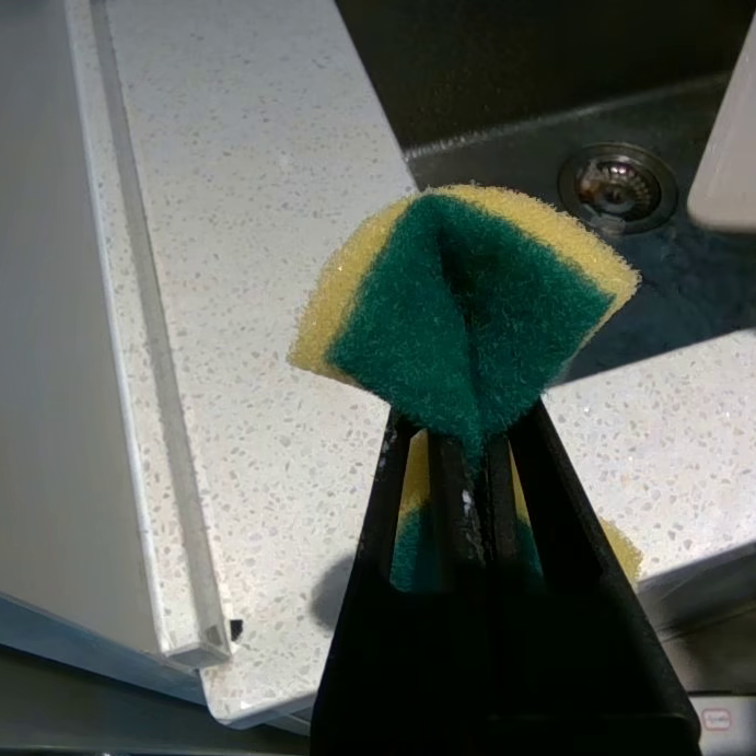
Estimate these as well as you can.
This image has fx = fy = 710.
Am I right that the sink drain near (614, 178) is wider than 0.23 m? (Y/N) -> N
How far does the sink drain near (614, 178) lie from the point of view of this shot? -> 0.715 m
